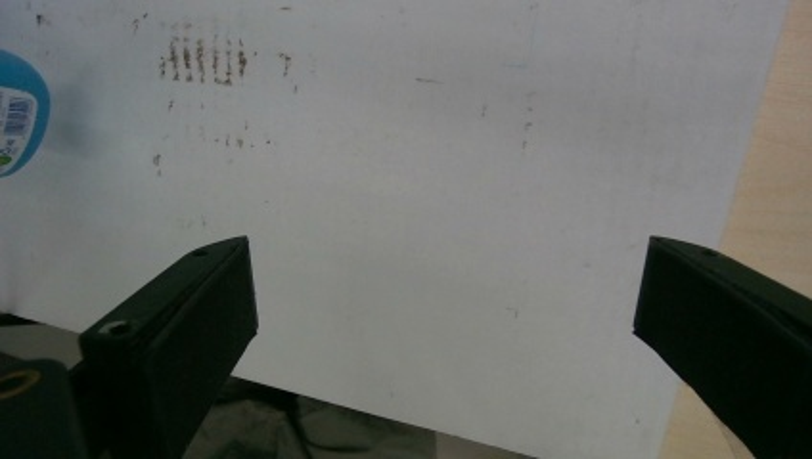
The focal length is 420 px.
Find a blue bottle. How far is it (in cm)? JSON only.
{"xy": [23, 90], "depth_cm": 25.4}
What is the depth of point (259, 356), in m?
0.32
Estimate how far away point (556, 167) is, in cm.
24.9
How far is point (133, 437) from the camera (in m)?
0.06
